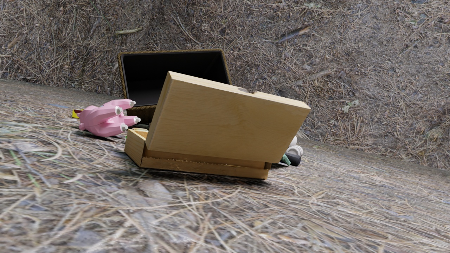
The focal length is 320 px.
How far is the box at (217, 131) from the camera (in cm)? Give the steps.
Endpoints: (130, 130), (276, 163)
Physical size: about 25.9 cm
Size in the image = sqrt((276 - 130)^2 + (163 - 130)^2) = 150 px
Depth = focal length * physical size / size in the image = 320 * 25.9 / 150 = 55.3 cm
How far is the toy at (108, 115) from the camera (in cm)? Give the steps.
Endpoints: (80, 129), (136, 116)
Physical size: about 12.9 cm
Size in the image = sqrt((136 - 80)^2 + (129 - 116)^2) = 57 px
Depth = focal length * physical size / size in the image = 320 * 12.9 / 57 = 72.4 cm
